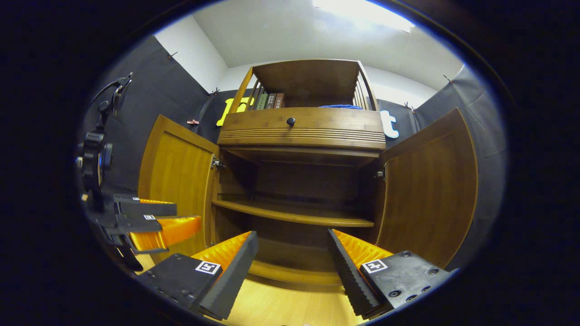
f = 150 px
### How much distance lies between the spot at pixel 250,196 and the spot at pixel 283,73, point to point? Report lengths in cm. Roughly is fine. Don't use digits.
seventy-nine centimetres

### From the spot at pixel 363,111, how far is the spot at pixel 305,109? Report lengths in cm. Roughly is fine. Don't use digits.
nineteen centimetres

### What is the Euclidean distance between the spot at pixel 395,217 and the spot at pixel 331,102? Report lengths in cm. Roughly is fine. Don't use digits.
eighty-three centimetres

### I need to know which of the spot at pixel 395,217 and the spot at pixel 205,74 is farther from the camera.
the spot at pixel 205,74

